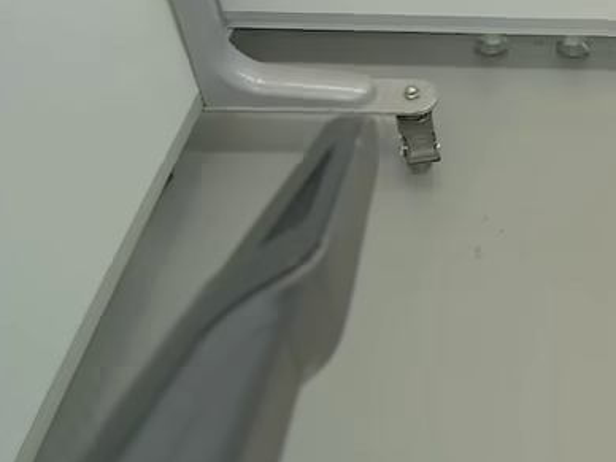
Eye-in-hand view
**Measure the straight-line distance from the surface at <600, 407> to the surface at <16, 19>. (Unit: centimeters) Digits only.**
45.4

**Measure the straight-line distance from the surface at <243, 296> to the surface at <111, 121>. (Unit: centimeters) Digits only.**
52.7

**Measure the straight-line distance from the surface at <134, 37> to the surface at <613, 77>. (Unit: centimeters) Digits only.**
48.2

